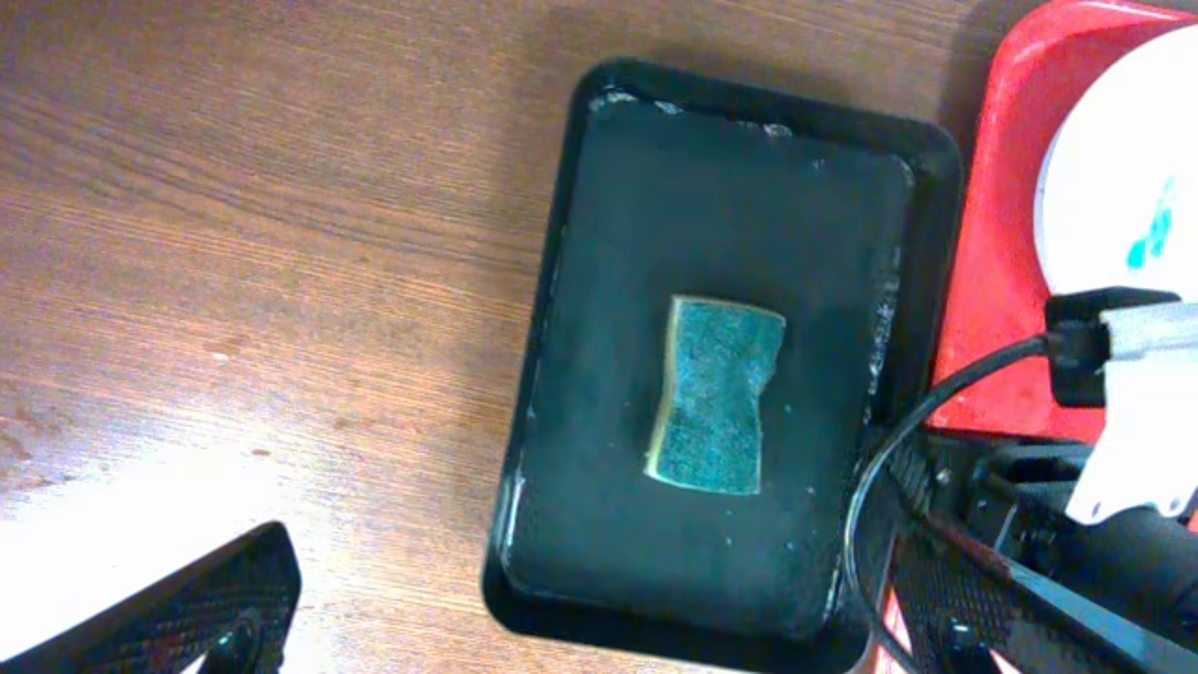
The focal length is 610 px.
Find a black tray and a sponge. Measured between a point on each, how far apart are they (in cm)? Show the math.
Black tray: pixel (751, 195), depth ≈ 31.7 cm
Sponge: pixel (721, 334), depth ≈ 29.4 cm
Gap across the image ≈ 7.5 cm
Depth gap = 31.7 - 29.4 = 2.3 cm
Total distance = √(gap across the image² + depth gap²) = √(7.5² + 2.3²) = 7.8 cm
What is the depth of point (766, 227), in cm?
31.8
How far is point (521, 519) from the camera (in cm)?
31.9
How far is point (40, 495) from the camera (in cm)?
31.1
